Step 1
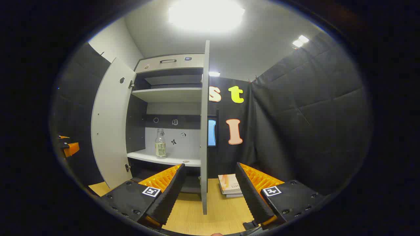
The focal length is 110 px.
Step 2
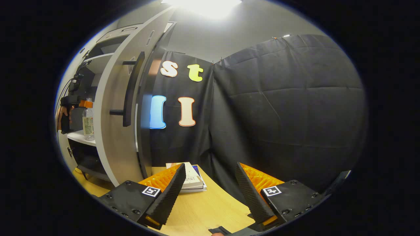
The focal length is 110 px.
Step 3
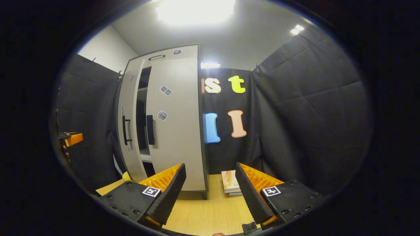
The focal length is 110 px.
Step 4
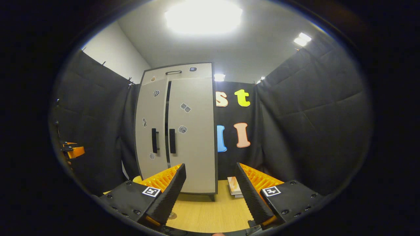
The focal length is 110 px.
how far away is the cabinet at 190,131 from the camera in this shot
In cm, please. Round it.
55 centimetres.
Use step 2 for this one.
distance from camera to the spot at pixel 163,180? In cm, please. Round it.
9 centimetres.
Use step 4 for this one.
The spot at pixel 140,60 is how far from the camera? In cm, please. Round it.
182 centimetres.
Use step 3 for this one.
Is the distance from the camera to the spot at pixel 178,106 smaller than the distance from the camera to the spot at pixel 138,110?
Yes.
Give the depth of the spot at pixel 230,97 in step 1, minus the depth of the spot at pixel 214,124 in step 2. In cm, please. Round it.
20 centimetres.
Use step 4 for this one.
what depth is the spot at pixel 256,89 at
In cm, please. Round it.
130 centimetres.
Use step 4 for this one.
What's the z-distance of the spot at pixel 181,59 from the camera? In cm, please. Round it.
224 centimetres.
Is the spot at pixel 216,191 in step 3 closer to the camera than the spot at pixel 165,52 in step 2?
Yes.
